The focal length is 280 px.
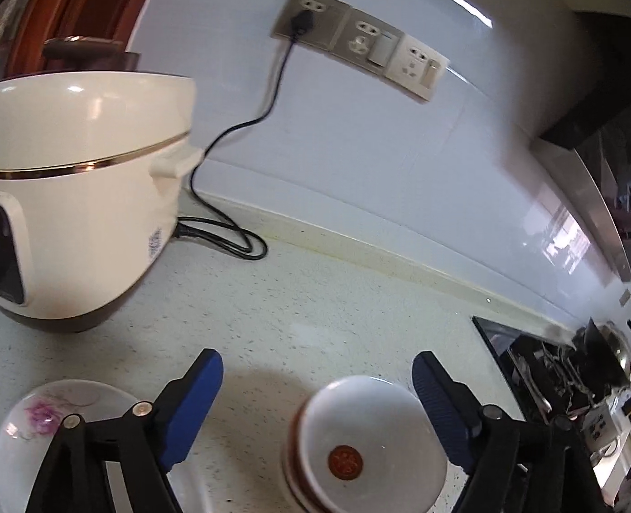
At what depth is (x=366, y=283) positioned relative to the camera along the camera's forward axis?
1.531 feet

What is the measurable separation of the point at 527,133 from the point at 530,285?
432mm

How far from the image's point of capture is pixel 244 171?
413mm

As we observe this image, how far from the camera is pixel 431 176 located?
0.441 m

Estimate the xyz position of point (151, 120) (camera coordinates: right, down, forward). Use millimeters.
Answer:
(-119, -101, 161)

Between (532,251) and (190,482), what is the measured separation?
0.776 metres

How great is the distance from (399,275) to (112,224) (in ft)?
1.592

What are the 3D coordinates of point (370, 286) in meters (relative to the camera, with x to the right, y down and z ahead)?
(0.092, 0.049, 0.462)

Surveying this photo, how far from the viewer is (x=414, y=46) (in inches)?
12.40

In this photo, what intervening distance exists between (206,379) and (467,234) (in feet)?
1.812

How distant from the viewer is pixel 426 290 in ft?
1.776

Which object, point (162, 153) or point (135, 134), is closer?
point (135, 134)

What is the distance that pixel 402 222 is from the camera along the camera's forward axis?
19.13 inches

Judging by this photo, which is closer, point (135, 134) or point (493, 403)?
point (135, 134)

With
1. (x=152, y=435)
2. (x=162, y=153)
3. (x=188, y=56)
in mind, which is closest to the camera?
(x=152, y=435)

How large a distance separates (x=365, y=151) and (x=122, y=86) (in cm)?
35.9

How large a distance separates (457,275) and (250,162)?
1.576 ft

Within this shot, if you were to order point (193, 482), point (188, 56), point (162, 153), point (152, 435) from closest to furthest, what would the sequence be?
point (152, 435) → point (193, 482) → point (162, 153) → point (188, 56)

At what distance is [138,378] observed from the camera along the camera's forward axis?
0.181 metres

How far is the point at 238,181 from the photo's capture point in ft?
1.376

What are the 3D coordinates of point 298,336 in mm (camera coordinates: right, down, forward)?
(-19, 90, 303)

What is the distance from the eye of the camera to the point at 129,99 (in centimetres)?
12.9

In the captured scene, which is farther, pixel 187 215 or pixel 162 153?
pixel 187 215
